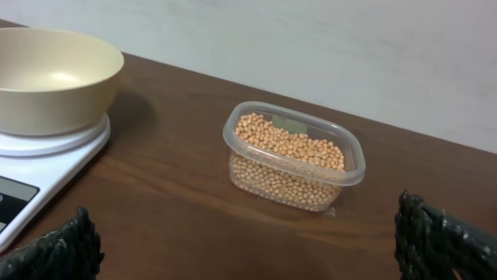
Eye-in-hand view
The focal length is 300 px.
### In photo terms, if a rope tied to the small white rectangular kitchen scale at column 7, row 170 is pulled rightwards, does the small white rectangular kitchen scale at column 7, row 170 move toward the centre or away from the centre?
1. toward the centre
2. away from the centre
1

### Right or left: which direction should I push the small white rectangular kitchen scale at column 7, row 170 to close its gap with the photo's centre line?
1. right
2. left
1

